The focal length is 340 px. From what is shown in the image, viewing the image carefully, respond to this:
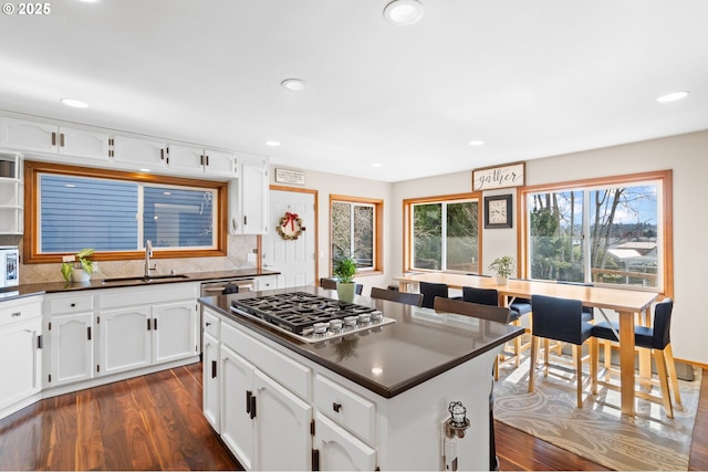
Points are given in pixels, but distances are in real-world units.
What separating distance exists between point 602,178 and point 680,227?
3.00ft

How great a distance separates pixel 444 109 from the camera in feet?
9.30

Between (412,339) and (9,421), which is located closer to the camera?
(412,339)

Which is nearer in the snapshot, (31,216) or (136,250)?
(31,216)

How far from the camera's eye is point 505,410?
2.65m

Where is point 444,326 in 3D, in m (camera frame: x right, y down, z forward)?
(0.46, 0.47, 1.73)

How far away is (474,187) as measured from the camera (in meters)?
5.28

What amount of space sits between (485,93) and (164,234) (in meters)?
3.80

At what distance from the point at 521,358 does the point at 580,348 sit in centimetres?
108

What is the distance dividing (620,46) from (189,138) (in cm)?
373

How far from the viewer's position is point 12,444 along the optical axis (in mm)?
2207

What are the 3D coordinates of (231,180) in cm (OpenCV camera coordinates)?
(-159, -72, 439)

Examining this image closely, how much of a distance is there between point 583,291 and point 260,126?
351cm

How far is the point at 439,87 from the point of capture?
2416 millimetres

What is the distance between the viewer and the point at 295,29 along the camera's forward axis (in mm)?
1758

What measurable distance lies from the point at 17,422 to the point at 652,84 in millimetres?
5155

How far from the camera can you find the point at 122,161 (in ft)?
11.1

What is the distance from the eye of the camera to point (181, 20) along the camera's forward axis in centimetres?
168

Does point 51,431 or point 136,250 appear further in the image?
point 136,250

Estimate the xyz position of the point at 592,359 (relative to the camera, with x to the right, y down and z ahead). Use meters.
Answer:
(2.15, 1.12, 3.04)

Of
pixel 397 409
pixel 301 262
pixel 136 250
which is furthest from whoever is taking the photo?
pixel 301 262

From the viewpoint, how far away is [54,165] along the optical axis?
131 inches

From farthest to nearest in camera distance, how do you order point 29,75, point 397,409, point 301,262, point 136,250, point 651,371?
point 301,262 → point 136,250 → point 651,371 → point 29,75 → point 397,409
